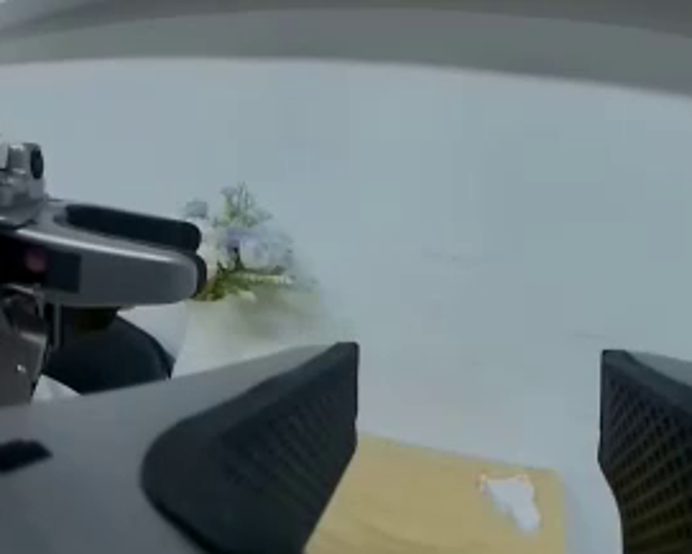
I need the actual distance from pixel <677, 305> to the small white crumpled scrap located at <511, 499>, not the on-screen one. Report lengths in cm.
The direct distance between pixel <677, 305> and the small white crumpled scrap located at <511, 499> works out to 33.7 centimeters.

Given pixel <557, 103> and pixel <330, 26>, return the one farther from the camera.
Out of pixel <557, 103> and pixel <330, 26>, the one further from the camera is pixel <330, 26>.

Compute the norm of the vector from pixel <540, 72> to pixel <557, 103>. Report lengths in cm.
The vector from pixel <540, 72> to pixel <557, 103> has a length of 5.4 centimeters.

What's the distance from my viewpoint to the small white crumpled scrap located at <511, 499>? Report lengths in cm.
By my estimate, the small white crumpled scrap located at <511, 499> is 44.9 centimeters from the camera.

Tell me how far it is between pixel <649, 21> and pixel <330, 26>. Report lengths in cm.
The real-world distance between pixel <649, 21> and pixel <330, 26> is approximately 52.1 centimeters.

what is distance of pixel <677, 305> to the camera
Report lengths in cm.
The range from the camera to pixel <677, 305> is 39.9 centimeters.

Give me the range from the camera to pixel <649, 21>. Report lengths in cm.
Relative to the camera, pixel <649, 21> sits at a depth of 34.7 centimeters.

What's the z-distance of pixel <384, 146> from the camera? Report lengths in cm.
Relative to the camera, pixel <384, 146> sits at a depth of 55.6 centimeters.

